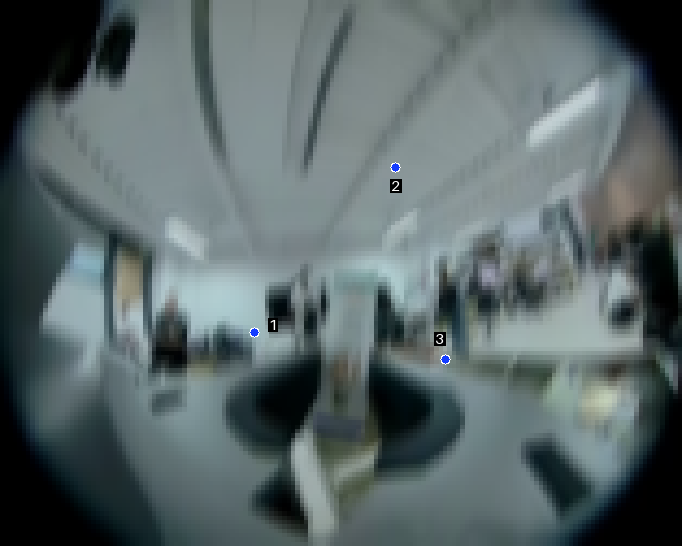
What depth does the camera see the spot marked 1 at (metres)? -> approximately 3.05 m
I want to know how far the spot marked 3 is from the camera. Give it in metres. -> approximately 0.40 m
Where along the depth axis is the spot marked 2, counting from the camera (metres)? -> approximately 1.97 m
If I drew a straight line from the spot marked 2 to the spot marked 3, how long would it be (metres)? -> approximately 2.36 m
